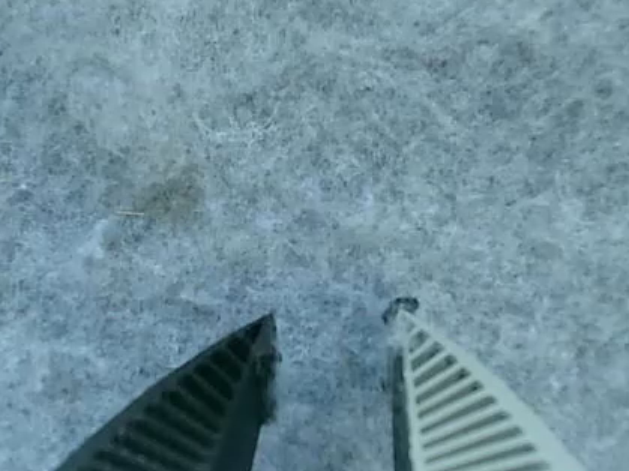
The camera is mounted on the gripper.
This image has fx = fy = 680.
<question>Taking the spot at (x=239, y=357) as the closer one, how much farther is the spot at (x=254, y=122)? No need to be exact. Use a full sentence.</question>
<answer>Relative to the camera, the spot at (x=254, y=122) is deeper than the spot at (x=239, y=357) by 2 centimeters.</answer>
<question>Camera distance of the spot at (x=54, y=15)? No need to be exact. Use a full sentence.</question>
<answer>The spot at (x=54, y=15) lies at roughly 15 centimeters from the camera.</answer>
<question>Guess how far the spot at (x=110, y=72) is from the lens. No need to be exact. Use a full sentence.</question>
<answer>The distance from the camera to the spot at (x=110, y=72) is 14 centimeters.</answer>
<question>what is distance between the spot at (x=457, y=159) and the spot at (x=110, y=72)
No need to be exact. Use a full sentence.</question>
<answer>The straight-line distance between the spot at (x=457, y=159) and the spot at (x=110, y=72) is 7 centimeters.</answer>
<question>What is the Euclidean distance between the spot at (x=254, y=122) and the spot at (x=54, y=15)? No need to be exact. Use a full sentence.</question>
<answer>The direct distance between the spot at (x=254, y=122) and the spot at (x=54, y=15) works out to 5 centimeters.</answer>
